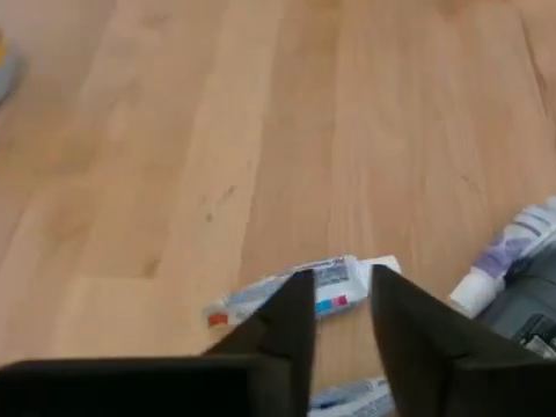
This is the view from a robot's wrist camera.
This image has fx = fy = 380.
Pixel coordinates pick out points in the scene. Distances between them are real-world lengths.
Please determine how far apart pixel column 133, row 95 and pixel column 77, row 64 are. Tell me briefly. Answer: About 6.3 centimetres apart.
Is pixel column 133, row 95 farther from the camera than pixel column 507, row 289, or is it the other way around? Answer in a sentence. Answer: The more distant is pixel column 133, row 95.
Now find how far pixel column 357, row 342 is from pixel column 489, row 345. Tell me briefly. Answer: approx 13.2 centimetres
